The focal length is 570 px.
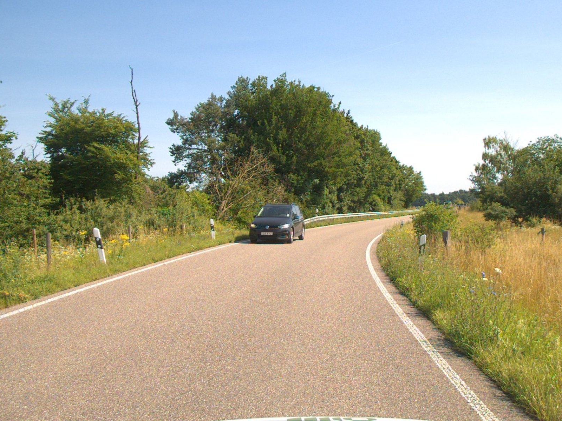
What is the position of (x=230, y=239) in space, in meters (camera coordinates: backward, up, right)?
(-23.92, -1.17, -2.12)

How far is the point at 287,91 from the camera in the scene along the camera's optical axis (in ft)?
173

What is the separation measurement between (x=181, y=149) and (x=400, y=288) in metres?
41.2

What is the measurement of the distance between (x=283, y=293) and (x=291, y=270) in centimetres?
361

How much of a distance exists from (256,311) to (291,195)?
38.1 m

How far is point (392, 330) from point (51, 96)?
29.3 meters

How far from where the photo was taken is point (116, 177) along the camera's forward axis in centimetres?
2774

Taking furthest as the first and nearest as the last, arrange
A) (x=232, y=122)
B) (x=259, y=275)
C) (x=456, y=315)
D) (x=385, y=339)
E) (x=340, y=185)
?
(x=340, y=185), (x=232, y=122), (x=259, y=275), (x=456, y=315), (x=385, y=339)

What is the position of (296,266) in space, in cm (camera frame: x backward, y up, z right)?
(-1441, -136, 39)

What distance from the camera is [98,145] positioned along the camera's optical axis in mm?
28183

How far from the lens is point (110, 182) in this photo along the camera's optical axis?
2908cm

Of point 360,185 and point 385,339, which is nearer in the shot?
point 385,339

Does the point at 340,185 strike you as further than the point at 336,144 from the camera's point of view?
Yes

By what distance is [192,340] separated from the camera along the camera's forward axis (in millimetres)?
6354

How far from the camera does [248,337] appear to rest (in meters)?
6.62

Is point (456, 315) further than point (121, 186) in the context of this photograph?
No

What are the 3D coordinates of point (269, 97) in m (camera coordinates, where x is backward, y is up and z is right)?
(-48.72, 9.23, -0.96)

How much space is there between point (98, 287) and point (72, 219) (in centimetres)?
1699

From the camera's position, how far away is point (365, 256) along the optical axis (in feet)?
58.6

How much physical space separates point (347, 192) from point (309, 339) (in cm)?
5726

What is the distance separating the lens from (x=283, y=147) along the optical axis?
49.9 m

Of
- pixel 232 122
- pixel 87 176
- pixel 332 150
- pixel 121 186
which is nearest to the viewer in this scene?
pixel 87 176

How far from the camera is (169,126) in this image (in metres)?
50.6
